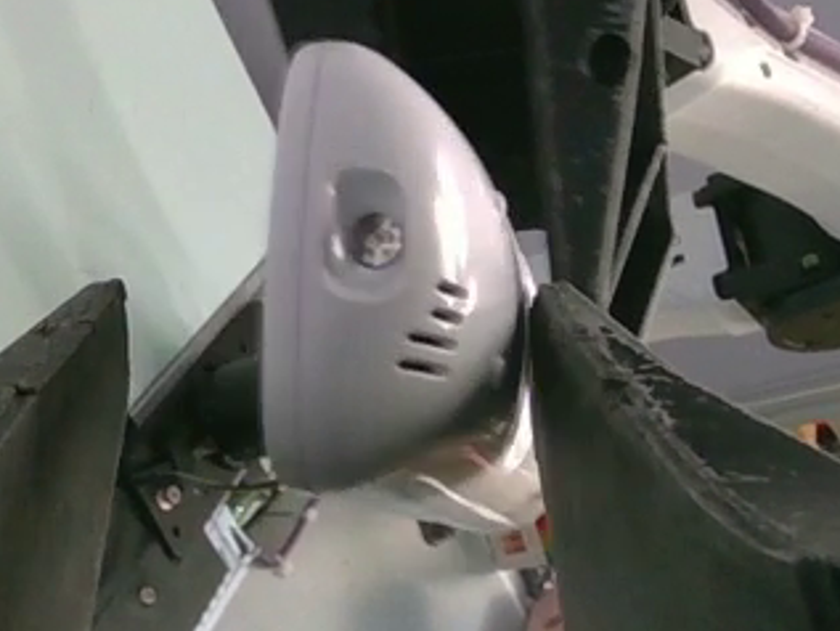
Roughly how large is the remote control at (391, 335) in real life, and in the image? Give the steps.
Actual span: about 4.1 cm
Edge pixels: (381, 475), (412, 82)
Span in pixels = sqrt((412 - 381)^2 + (475 - 82)^2) = 394 px
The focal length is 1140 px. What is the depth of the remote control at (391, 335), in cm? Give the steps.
Depth = focal length * actual span / span in pixels = 1140 * 4.1 / 394 = 11.9 cm
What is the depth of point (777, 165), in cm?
42.0
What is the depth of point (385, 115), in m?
0.11
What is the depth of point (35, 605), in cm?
9.1
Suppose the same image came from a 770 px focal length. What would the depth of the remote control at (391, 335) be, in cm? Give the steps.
Depth = focal length * actual span / span in pixels = 770 * 4.1 / 394 = 8.0 cm
